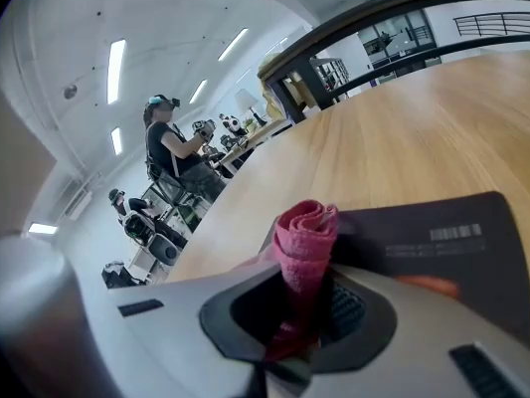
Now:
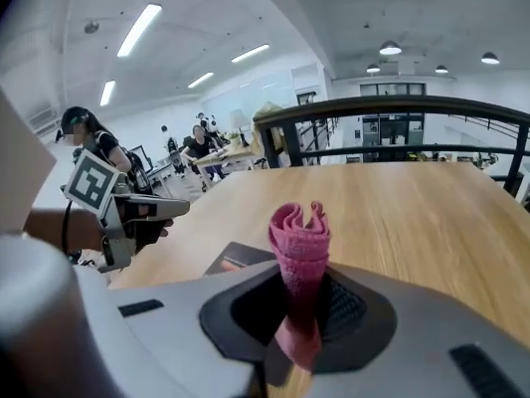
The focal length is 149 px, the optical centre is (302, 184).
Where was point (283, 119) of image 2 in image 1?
[292, 59]
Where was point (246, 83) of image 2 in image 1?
[241, 75]
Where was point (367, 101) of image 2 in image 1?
[388, 2]
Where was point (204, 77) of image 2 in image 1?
[200, 87]
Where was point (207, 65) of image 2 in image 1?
[198, 75]
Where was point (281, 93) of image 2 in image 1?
hidden
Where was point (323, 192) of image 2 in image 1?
[394, 106]
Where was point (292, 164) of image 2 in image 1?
[325, 112]
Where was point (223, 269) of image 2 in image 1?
hidden
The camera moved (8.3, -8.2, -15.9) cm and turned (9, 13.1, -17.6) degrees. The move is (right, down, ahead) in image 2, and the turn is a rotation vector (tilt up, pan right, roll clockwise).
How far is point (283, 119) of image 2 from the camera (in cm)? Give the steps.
In image 1: (292, 59)
Lens distortion: too large to triangulate
Depth by eye: about 68.9 cm
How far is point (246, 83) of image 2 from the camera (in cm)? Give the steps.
In image 1: (241, 75)
Lens distortion: too large to triangulate
Depth by eye: about 433.0 cm
